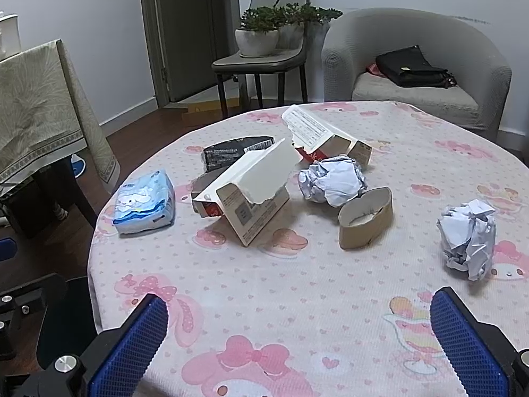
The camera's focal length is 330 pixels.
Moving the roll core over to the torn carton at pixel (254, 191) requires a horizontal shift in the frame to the left.
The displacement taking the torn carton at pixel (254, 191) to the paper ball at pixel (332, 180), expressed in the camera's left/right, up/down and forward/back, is 0.058 m to the right, 0.009 m up and 0.031 m forward.
